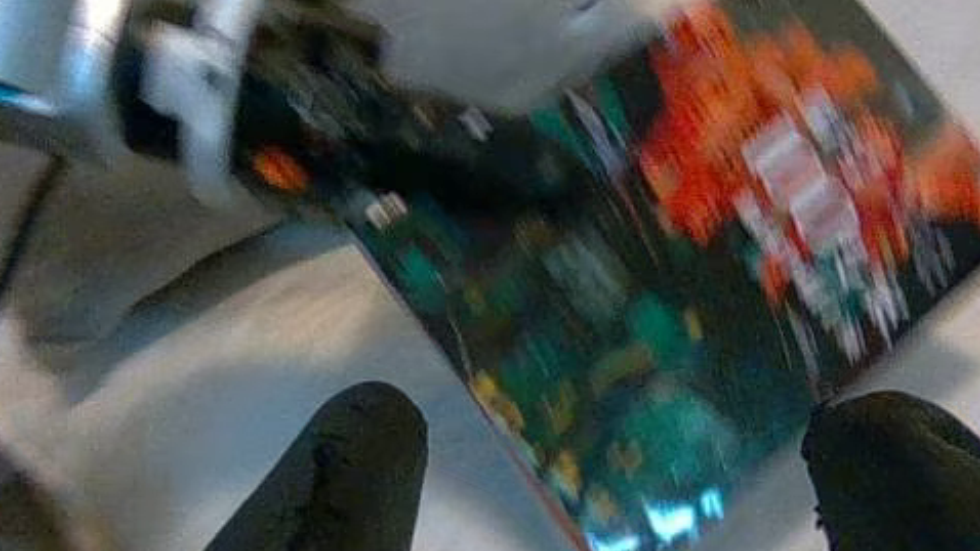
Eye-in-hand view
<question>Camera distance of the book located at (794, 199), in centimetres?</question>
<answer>30 cm or so.</answer>
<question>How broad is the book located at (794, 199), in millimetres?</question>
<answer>138 mm, roughly.</answer>
